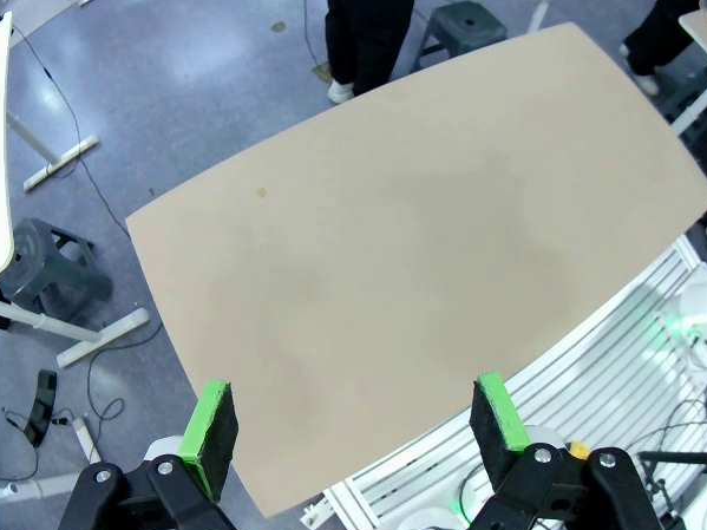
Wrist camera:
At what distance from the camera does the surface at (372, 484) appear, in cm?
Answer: It's 72.9 cm away.
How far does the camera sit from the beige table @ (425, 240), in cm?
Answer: I'd say 72.8 cm.
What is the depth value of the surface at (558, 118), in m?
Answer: That's 0.815 m.
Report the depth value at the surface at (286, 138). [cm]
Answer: Roughly 79.5 cm.
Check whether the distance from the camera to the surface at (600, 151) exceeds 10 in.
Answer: Yep.
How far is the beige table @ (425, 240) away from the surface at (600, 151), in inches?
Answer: Roughly 18.0 in in a straight line.
